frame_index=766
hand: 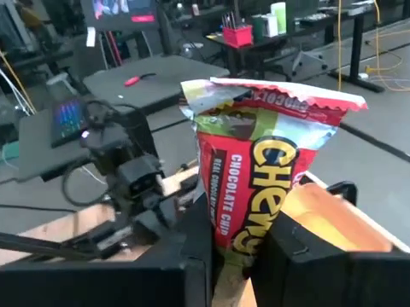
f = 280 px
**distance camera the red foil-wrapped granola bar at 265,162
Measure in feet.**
Approximately 0.2 feet.

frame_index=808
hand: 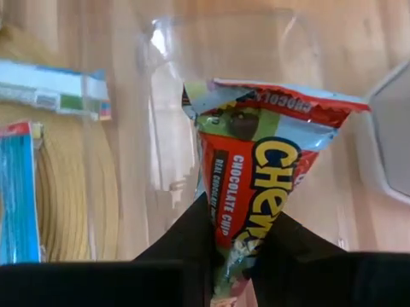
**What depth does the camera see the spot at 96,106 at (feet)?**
That's 0.6 feet.

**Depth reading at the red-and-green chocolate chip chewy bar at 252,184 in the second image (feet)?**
Roughly 0.2 feet from the viewpoint.

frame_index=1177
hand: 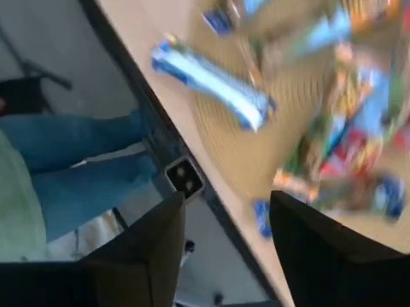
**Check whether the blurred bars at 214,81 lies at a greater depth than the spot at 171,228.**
Yes.

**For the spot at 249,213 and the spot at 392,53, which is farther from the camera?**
Looks like the spot at 249,213.

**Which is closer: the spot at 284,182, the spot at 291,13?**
That would be the spot at 291,13.

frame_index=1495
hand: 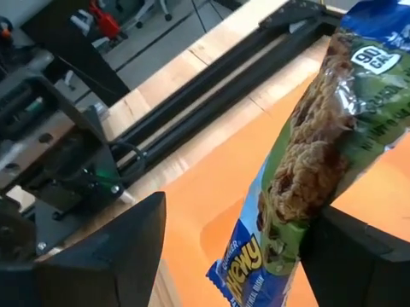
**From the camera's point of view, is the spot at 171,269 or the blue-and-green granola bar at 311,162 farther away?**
the spot at 171,269

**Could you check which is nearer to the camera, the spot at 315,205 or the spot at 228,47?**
Going with the spot at 315,205.

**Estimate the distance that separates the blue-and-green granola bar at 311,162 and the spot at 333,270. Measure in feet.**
Somewhere around 0.1 feet.

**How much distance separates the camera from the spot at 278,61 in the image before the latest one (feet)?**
Its depth is about 0.8 feet.

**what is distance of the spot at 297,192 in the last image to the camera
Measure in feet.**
That's 0.3 feet.

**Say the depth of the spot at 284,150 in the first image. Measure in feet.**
It's about 0.2 feet away.

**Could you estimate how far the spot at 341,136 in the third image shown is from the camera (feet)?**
Looks like 0.7 feet.

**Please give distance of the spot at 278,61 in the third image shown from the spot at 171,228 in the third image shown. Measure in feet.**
I get 0.7 feet.

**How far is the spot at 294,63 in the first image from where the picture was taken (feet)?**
Depth: 12.0 feet.

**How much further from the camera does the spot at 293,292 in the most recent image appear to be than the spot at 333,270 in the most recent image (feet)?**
The gap is 0.4 feet.

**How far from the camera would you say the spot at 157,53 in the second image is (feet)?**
Around 0.7 feet.

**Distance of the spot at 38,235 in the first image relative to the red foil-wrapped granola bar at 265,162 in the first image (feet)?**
~2.6 feet

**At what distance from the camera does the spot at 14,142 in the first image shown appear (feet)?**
11.0 feet.

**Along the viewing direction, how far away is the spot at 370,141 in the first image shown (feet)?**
7.0 feet, roughly.

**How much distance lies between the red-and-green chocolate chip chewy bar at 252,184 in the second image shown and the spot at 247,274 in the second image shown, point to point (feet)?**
Roughly 0.1 feet in a straight line.

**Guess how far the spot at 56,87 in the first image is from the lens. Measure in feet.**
I'd estimate 10.3 feet.

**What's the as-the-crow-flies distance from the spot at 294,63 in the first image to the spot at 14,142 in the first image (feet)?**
I get 12.2 feet.

